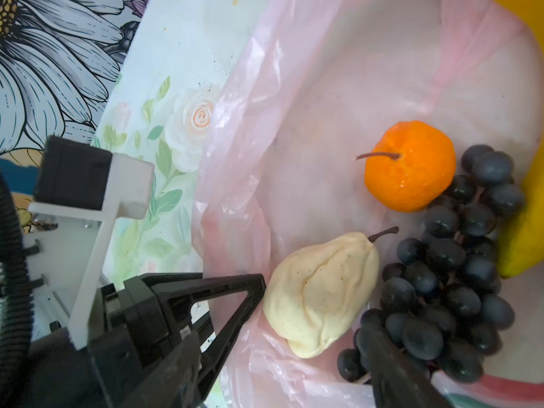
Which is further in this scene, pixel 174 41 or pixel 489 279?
pixel 174 41

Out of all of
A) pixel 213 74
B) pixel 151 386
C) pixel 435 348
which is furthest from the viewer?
pixel 213 74

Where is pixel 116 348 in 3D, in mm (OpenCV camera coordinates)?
(-63, 55, 94)

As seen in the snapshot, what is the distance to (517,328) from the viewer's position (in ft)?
0.44

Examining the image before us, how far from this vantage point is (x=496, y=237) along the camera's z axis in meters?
0.14

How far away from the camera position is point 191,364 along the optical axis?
0.08 metres

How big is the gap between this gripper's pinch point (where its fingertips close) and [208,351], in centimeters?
7.4

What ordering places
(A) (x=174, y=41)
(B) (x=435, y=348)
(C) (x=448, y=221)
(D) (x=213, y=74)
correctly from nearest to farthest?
(B) (x=435, y=348) < (C) (x=448, y=221) < (D) (x=213, y=74) < (A) (x=174, y=41)

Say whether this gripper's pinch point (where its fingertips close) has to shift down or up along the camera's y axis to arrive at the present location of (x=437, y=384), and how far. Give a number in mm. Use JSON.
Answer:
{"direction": "down", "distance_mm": 32}

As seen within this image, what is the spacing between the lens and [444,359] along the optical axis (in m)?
0.11

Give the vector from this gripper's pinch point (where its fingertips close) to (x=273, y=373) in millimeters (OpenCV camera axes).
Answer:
(-3, 52, 59)

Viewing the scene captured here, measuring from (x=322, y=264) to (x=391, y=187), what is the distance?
6.3cm

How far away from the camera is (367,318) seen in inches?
5.58

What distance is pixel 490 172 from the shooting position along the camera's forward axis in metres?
0.13

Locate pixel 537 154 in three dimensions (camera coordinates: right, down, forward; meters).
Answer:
(0.168, -0.030, 0.137)

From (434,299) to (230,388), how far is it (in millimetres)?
144

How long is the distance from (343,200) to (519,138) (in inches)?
4.73

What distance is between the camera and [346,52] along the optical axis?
0.21m

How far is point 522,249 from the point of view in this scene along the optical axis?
12.3cm

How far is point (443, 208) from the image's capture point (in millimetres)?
133

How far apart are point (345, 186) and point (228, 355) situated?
0.478 ft

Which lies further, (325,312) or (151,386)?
(325,312)

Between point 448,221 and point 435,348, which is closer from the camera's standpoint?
point 435,348

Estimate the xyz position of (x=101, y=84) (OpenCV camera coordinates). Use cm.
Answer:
(-27.6, -18.2, 40.0)

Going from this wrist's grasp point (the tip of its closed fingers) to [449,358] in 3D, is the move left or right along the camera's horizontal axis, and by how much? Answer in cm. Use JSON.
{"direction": "right", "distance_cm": 8.5}

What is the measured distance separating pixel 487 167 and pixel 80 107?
52.0cm

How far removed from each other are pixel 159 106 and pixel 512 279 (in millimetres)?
381
